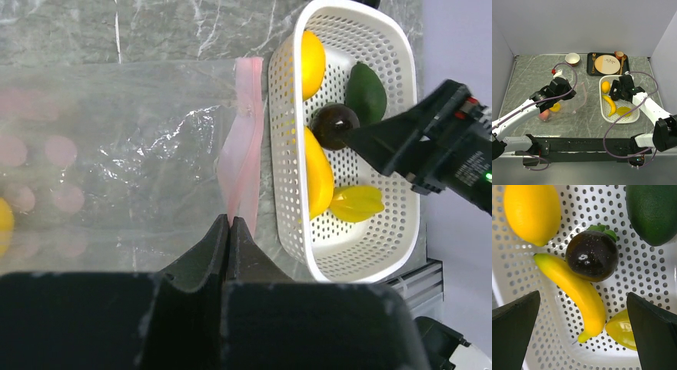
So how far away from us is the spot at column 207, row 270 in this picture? about 8.1 centimeters
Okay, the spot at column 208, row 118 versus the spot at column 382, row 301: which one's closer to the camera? the spot at column 382, row 301
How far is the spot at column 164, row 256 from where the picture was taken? about 34.0 centimeters
